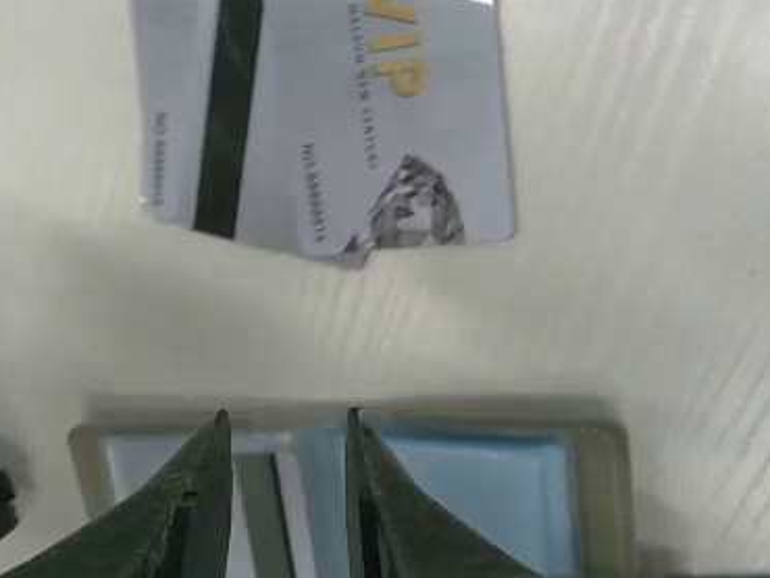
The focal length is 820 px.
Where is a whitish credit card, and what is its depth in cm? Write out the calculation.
Pixel: (386, 59)
Edges: (272, 63), (498, 43)
Span in pixels = √((498 − 272)² + (63 − 43)²) = 227 px
Physical span ≈ 5.5 cm
Depth = focal length × physical span / span in pixels = 820 × 5.5 / 227 = 19.9 cm
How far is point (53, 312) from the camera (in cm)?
25.0
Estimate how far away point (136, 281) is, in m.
0.236
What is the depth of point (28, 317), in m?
0.254
